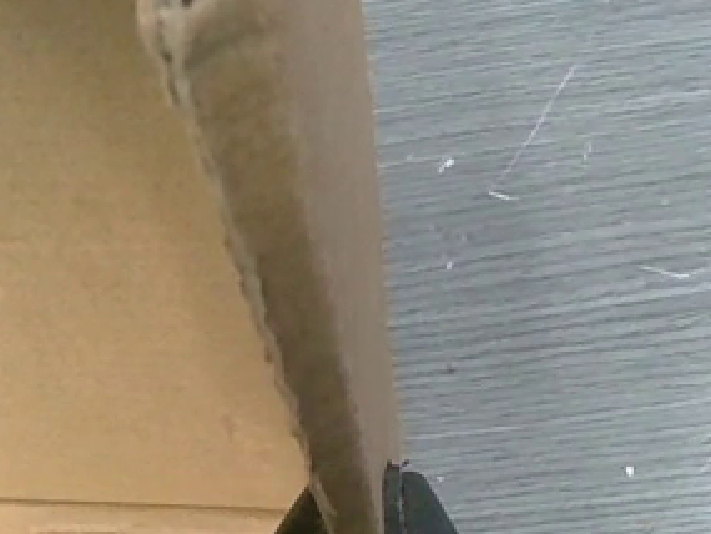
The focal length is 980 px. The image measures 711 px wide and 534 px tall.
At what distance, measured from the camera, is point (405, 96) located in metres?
0.282

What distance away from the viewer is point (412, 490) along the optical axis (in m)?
0.129

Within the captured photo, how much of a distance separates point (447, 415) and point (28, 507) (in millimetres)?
106

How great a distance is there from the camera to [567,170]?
0.883ft

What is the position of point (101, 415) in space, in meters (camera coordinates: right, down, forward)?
(-0.052, 0.031, 0.200)

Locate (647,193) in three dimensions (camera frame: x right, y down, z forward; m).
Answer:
(0.079, -0.020, 0.264)

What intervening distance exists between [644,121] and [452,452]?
105 millimetres

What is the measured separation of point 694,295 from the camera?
0.834 feet

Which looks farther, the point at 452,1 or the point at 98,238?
the point at 452,1

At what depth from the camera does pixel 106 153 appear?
0.150m

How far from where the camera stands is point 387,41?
28.8 cm

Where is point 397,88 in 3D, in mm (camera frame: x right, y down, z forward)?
(12, -50, 283)

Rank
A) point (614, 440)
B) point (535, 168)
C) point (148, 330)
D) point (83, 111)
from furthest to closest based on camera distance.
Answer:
1. point (535, 168)
2. point (614, 440)
3. point (148, 330)
4. point (83, 111)

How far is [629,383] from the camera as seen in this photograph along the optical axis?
0.249 m

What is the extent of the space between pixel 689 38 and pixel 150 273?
18.0 cm

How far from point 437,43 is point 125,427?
14.6 centimetres

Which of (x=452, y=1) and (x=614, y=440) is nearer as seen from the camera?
(x=614, y=440)

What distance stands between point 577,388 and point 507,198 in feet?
0.181

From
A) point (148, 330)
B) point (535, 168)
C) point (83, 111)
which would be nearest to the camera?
point (83, 111)

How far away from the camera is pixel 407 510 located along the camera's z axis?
4.66 inches

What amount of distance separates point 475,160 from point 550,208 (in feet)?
0.081

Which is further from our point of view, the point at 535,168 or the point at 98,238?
the point at 535,168

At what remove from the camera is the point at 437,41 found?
0.286 m
